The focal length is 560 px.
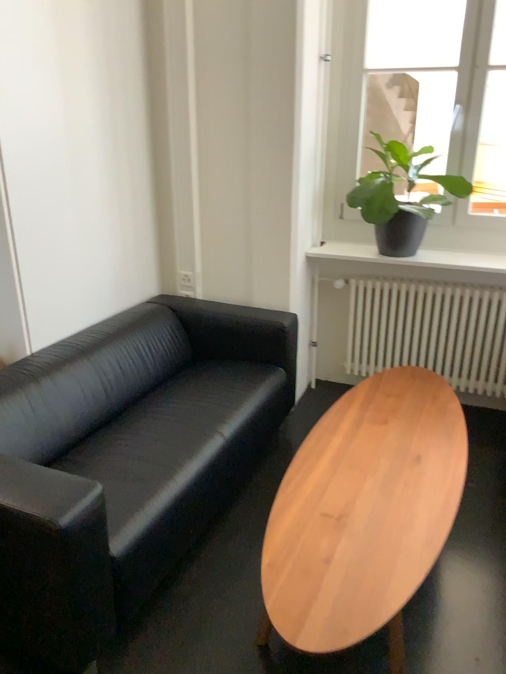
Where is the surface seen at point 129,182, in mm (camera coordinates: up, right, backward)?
(772, -640, -2914)

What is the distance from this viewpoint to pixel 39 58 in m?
2.22

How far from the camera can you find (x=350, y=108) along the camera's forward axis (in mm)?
3160

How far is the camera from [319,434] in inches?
87.3

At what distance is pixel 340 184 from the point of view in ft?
10.8

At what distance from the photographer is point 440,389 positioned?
2.58 metres

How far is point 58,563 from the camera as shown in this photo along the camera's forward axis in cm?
147

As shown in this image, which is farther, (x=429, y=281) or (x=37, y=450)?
(x=429, y=281)

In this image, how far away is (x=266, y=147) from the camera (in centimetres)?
279

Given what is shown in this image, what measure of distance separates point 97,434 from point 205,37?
1.95 m

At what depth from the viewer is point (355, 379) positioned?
3.46 meters

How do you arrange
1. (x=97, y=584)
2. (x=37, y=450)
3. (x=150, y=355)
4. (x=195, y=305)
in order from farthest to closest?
(x=195, y=305) → (x=150, y=355) → (x=37, y=450) → (x=97, y=584)

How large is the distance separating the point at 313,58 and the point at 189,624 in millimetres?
2595

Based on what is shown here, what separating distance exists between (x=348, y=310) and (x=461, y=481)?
4.93 feet

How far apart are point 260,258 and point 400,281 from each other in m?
0.79

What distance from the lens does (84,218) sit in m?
2.62

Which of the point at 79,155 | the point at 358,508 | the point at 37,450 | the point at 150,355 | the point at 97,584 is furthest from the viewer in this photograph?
the point at 150,355

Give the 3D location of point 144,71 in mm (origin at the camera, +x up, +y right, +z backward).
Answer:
(1307, -540, -2824)

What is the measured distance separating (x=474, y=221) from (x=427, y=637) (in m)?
2.13

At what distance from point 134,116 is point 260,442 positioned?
1779mm

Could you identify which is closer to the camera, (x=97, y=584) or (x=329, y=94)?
(x=97, y=584)

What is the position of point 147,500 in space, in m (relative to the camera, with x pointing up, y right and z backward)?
(-0.55, -0.34, -1.80)

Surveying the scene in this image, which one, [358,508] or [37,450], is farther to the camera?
[37,450]
